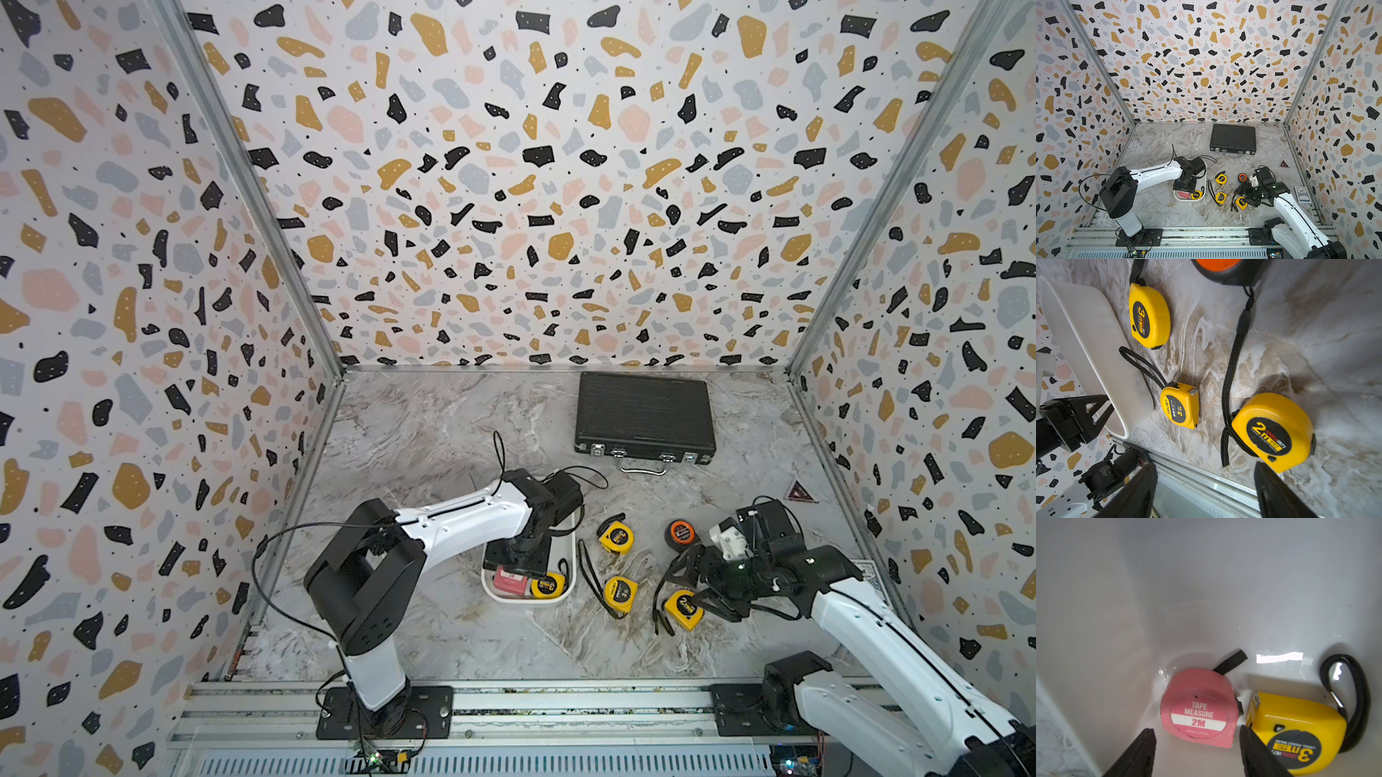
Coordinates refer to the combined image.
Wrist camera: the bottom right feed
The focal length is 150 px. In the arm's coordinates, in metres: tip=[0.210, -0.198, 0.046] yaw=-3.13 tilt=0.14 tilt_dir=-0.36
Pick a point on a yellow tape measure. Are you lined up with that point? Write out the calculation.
Yellow tape measure: at (1296, 731)
Spot straight below the gripper: (1200, 719)
Gap right in the picture ≈ 0.061 m
Gap up in the picture ≈ 0.005 m, after correcting for the viewing angle (in raw pixels, the point is below the landing spot)
Picture right, in the arm's axes = (cos(yaw), sin(yaw)) = (cos(-3.13), sin(-3.13)) = (-1.000, -0.012)
Picture up, in the arm's axes = (-sin(yaw), cos(yaw)) = (0.012, -1.000)
Move = gap right × picture right + gap up × picture up = 0.061 × (-1.000, -0.012) + 0.005 × (0.012, -1.000) = (-0.061, -0.006) m
New position = tip + move = (0.210, -0.198) + (-0.061, -0.006) = (0.149, -0.204) m
Length of the move = √((-0.061)² + (-0.006)²) = 0.061 m
Lined up (within 0.02 m)? 0.061 ≥ 0.02, so no
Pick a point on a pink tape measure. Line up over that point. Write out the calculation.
Pink tape measure: at (1198, 708)
Spot straight below the gripper: (1200, 719)
Gap right in the picture ≈ -0.002 m
Gap up in the picture ≈ 0.010 m
Picture right, in the arm's axes = (cos(yaw), sin(yaw)) = (cos(-3.13), sin(-3.13)) = (-1.000, -0.012)
Picture up, in the arm's axes = (-sin(yaw), cos(yaw)) = (0.012, -1.000)
Move = gap right × picture right + gap up × picture up = -0.002 × (-1.000, -0.012) + 0.010 × (0.012, -1.000) = (0.002, -0.010) m
New position = tip + move = (0.210, -0.198) + (0.002, -0.010) = (0.212, -0.208) m
Length of the move = √(0.002² + (-0.010)²) = 0.010 m
Lined up to begin with (within 0.02 m)? 0.010 < 0.02, so yes
